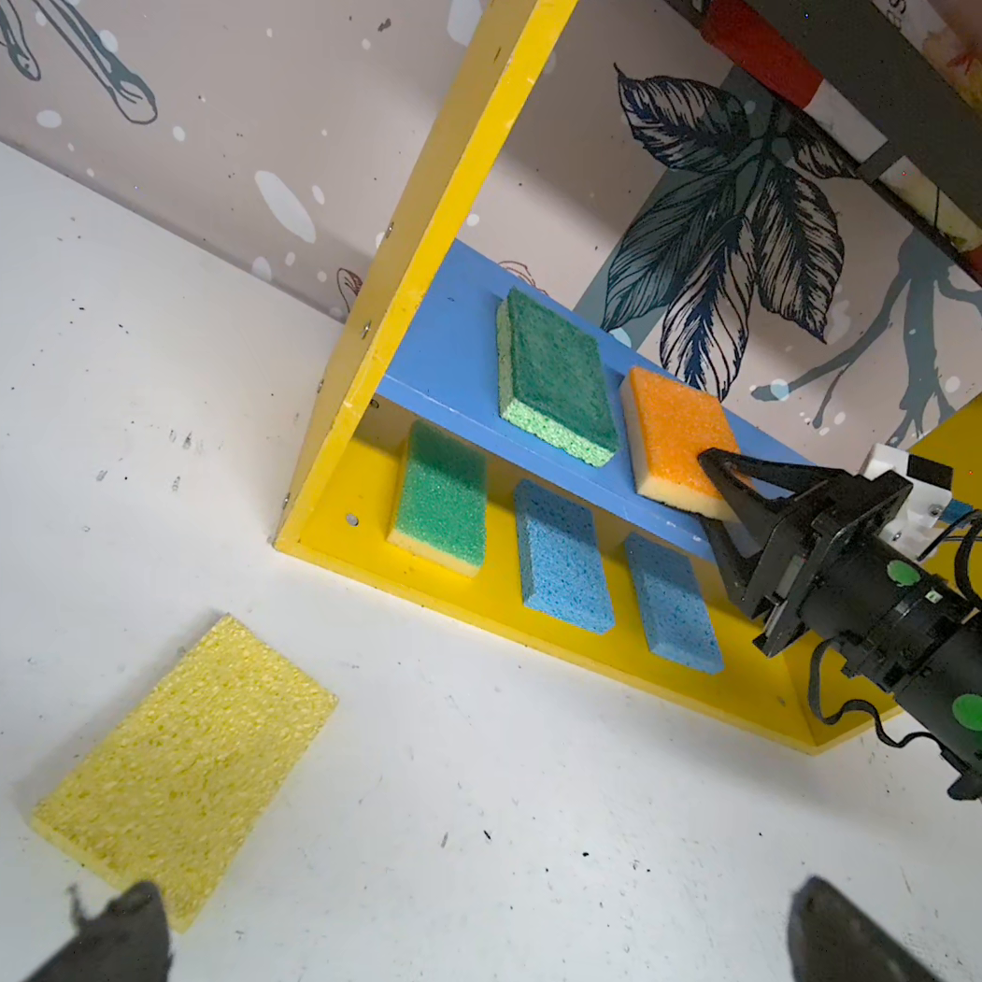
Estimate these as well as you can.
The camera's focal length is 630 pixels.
> The yellow sponge @ 158,807 is where the green sponge @ 438,519 needs to go. Does it have to move closer to the camera or farther from the camera?
closer
> Estimate the width of the yellow sponge @ 158,807: is it above 13 cm? Reply YES or NO.
NO
> So if the green sponge @ 438,519 were to go to where the orange sponge @ 676,418 is, what's that move in the camera's left/right, up/down and forward/back? (Unit: cm)
right: 16.1 cm; up: 6.3 cm; back: 2.2 cm
> Give the horizontal direction the yellow sponge @ 158,807 has to move in to be centred in the image.
right
> In the displayed image, does the yellow sponge @ 158,807 lie down or up relative to the orange sponge @ 676,418?
down
